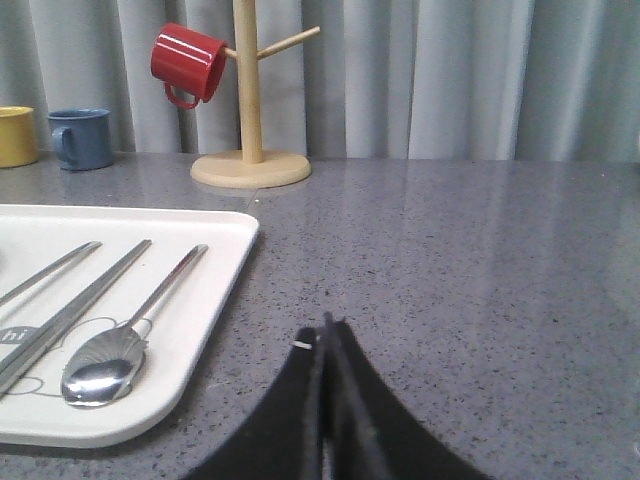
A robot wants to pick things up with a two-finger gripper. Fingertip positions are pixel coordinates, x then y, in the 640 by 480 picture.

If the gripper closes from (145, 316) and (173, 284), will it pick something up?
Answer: No

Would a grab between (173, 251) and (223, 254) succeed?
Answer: No

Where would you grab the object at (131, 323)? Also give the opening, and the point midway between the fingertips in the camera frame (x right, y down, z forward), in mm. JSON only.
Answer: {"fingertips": [[131, 305], [177, 305]], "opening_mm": 29, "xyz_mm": [-104, 50, 318]}

